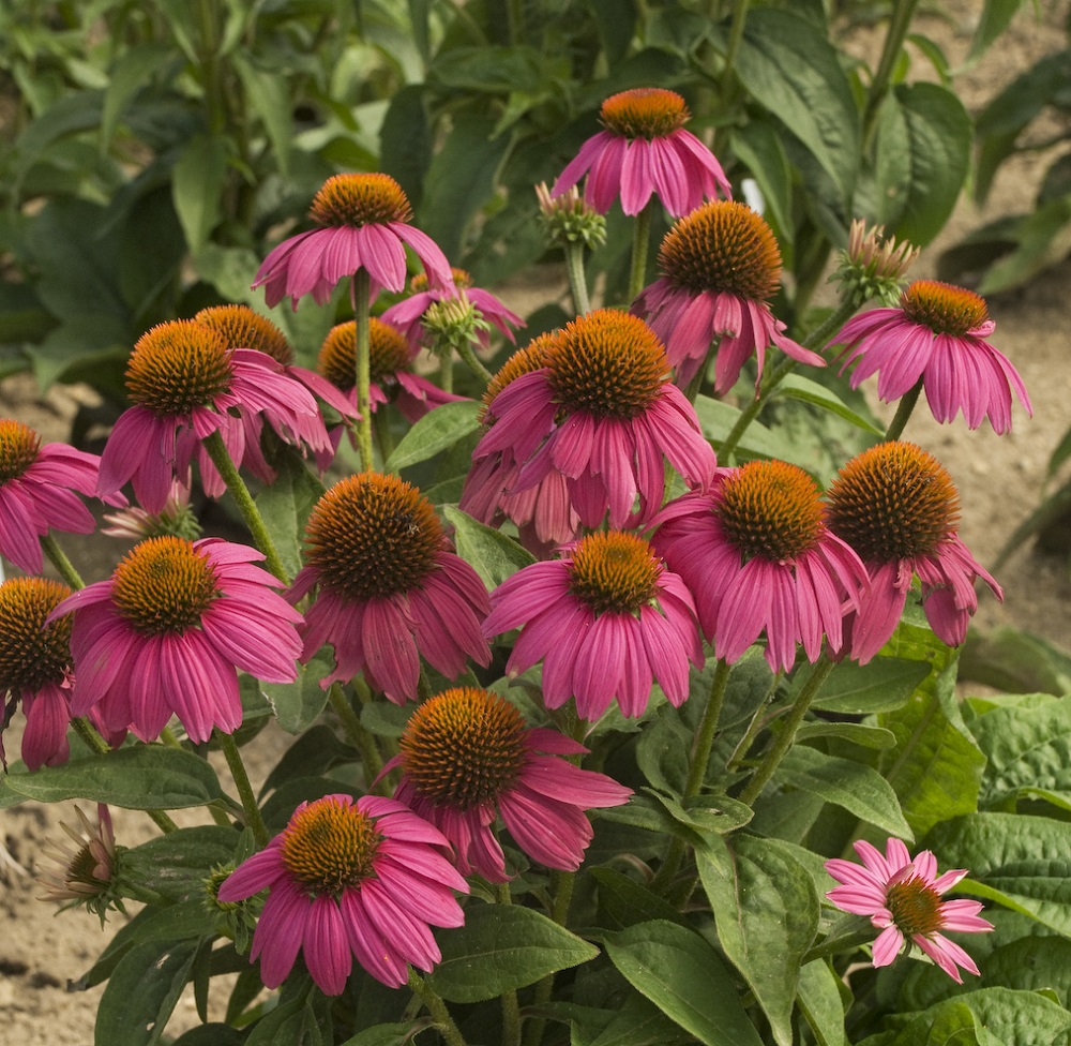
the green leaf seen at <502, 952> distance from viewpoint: 68 cm
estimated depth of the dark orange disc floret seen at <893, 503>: 67 cm
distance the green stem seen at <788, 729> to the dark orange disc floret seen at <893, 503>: 9 cm
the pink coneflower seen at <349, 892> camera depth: 62 cm
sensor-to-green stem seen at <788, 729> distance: 71 cm
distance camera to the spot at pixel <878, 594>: 67 cm
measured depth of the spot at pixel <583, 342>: 66 cm
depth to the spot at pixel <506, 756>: 65 cm
